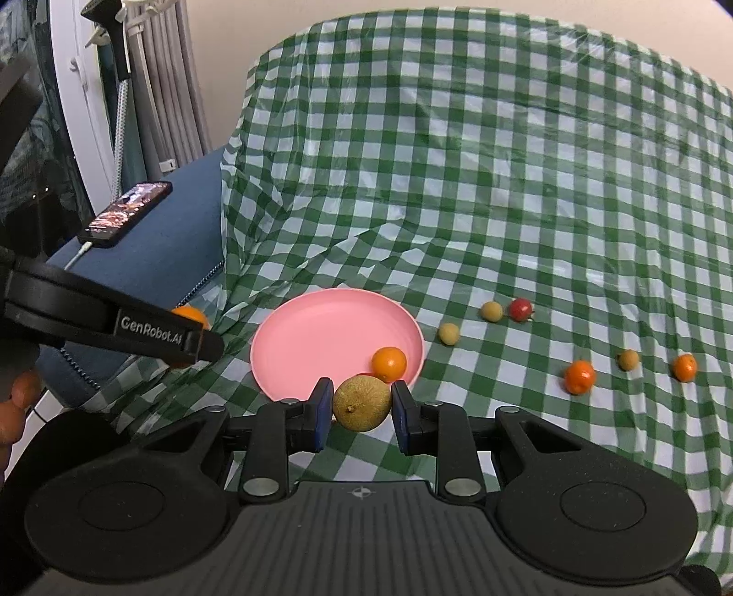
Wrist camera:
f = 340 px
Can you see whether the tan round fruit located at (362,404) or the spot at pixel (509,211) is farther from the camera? The spot at pixel (509,211)
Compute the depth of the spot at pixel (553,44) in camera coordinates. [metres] 0.421 m
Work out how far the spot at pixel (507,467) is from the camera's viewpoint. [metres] 0.072 m
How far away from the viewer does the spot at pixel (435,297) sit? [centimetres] 47.2 cm
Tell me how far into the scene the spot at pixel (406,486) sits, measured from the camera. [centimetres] 5.9 cm
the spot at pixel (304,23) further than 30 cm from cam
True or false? True
